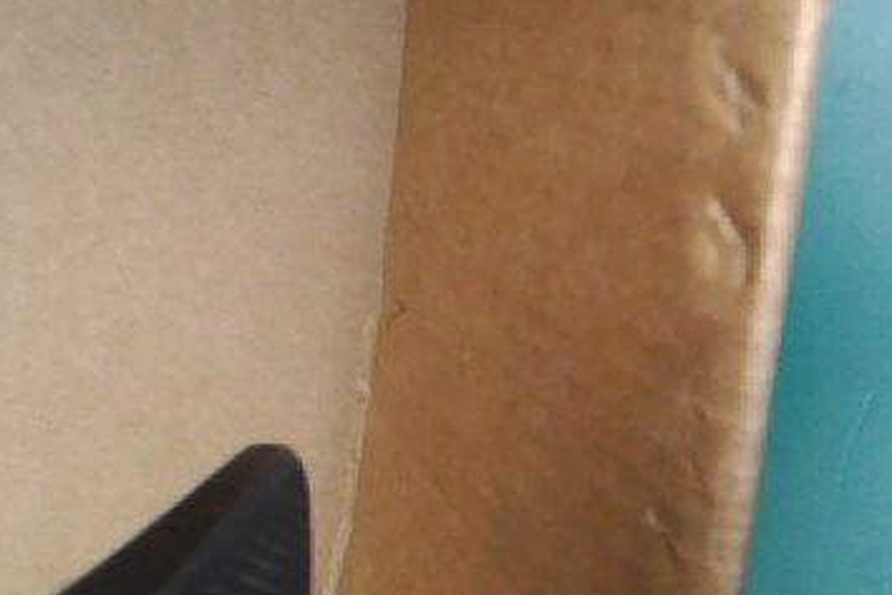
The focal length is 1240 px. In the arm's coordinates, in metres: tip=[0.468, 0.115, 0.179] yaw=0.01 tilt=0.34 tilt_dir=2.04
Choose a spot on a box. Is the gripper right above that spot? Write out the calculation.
Box: at (326, 92)
Going straight down, the gripper lands at: (682, 368)
Gap right in the picture ≈ -0.055 m
Gap up in the picture ≈ 0.046 m
Picture right, in the arm's axes = (cos(yaw), sin(yaw)) = (cos(0.01), sin(0.01)) = (1.000, 0.010)
Picture up, in the arm's axes = (-sin(yaw), cos(yaw)) = (-0.010, 1.000)
Move = gap right * picture right + gap up * picture up = -0.055 * (1.000, 0.010) + 0.046 * (-0.010, 1.000) = (-0.055, 0.045) m
Goal = tip + move = (0.468, 0.115) + (-0.055, 0.045) = (0.413, 0.160) m
Distance to move = sqrt((-0.055)^2 + 0.045^2) = 0.071 m
Lined up (within 0.02 m)? 0.071 >= 0.02, so no
